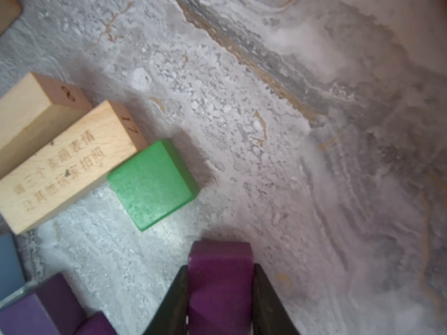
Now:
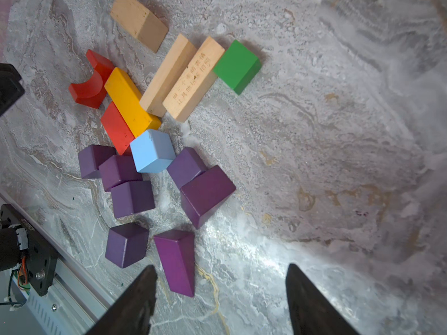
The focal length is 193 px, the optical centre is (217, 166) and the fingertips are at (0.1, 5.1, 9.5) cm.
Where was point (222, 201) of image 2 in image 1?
out of view
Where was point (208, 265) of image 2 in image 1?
out of view
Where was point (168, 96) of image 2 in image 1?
[3, 184]
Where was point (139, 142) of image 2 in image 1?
out of view
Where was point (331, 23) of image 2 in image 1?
[313, 174]
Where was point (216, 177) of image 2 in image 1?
out of view
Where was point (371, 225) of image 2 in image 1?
out of view
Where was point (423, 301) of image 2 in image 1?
out of view
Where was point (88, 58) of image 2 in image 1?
out of view
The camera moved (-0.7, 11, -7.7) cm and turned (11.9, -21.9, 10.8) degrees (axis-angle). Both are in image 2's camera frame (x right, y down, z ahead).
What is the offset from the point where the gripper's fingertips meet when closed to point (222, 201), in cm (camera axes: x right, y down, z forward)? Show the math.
Match in image 1: out of view, so can't triangulate
Estimated depth ≈ 17.3 cm
Right of the camera = (x - centre x) · depth / focal length = (222 - 217) · 17.3 / 193 = 0.4 cm
Down from the camera = (y - centre y) · depth / focal length = (201 - 166) · 17.3 / 193 = 3.1 cm
Offset = (right, down, depth) - fingertips = (0.4, 3.1, 17.3) - (0.1, 5.1, 9.5) = (0.3, -2.0, 7.8) cm
Is that point where the fingertips would close? no
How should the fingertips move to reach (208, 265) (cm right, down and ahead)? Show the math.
Match in image 1: out of view, so can't triangulate
Estimated depth ≈ 18.5 cm
Right of the camera ≈ -0.9 cm
Down from the camera ≈ 8.9 cm
Offset = (right, down, depth) - fingertips = (-0.9, 8.9, 18.5) - (0.1, 5.1, 9.5) = (-1.0, 3.8, 9.0) cm
Is that point where the fingertips would close? no
